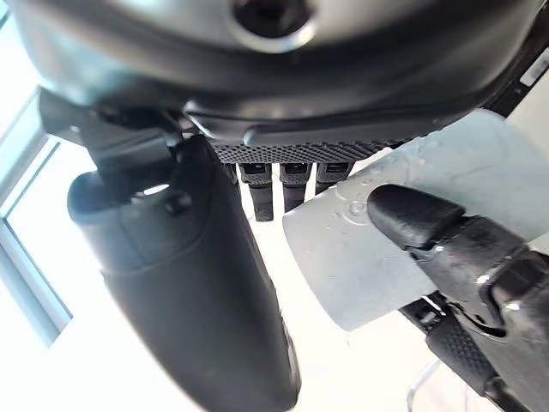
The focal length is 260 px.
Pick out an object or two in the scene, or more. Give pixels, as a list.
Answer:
- cup (352, 266)

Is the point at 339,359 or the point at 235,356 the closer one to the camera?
the point at 235,356

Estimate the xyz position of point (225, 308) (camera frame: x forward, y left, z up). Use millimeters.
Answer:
(60, 11, -21)

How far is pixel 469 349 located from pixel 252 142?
17.4 cm

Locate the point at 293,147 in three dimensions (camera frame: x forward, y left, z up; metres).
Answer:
(0.074, -0.006, 0.020)

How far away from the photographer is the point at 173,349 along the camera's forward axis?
5.9cm

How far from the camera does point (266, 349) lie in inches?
2.76

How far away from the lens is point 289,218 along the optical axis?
14.4 cm

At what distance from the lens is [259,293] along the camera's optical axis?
0.067 m

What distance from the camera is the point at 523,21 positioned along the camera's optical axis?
0.157ft

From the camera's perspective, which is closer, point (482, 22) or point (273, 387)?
point (482, 22)

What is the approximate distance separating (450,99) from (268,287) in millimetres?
63

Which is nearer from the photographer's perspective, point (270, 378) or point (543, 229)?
point (270, 378)

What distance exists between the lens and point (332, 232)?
5.16 inches

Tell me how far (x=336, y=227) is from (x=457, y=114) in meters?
0.076

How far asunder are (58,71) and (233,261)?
0.047 meters

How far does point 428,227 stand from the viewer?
93 millimetres

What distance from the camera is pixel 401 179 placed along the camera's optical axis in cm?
11.8
